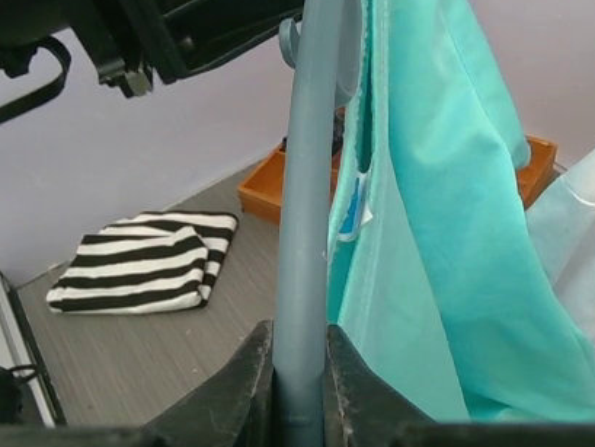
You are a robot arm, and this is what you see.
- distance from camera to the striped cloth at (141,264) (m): 0.763
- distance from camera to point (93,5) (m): 0.183
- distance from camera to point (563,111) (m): 0.761
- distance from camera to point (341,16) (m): 0.144
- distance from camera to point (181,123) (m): 0.852
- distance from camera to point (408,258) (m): 0.197
